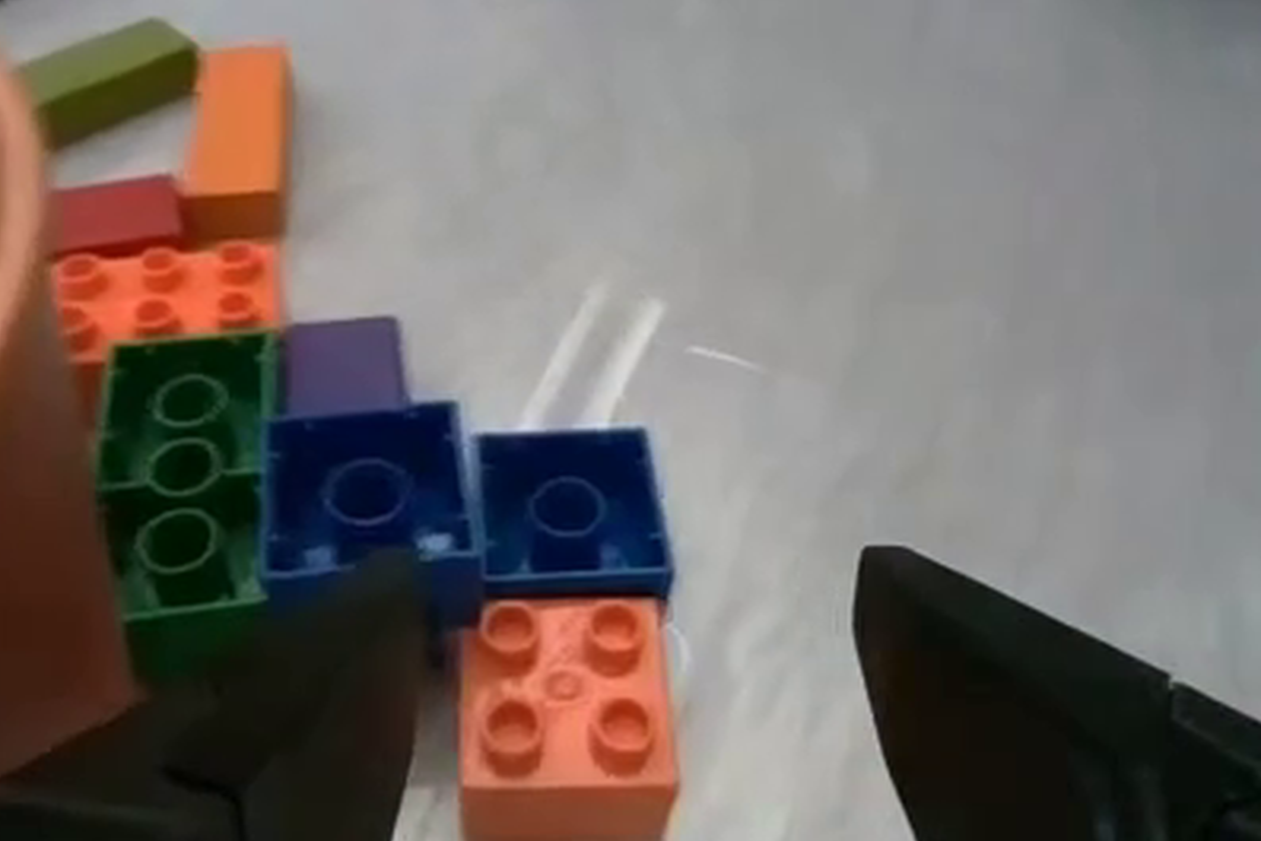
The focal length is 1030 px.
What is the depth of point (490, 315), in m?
0.24
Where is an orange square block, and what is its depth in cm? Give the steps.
Position in the image: (566, 744)
Opposite edges: (462, 721), (671, 721)
Span in the image = 671 - 462 = 209 px
Actual span ≈ 3.1 cm
Distance = focal length × actual span / span in the image = 1030 × 3.1 / 209 = 15.3 cm
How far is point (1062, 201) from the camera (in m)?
0.28
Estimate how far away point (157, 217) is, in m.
0.24
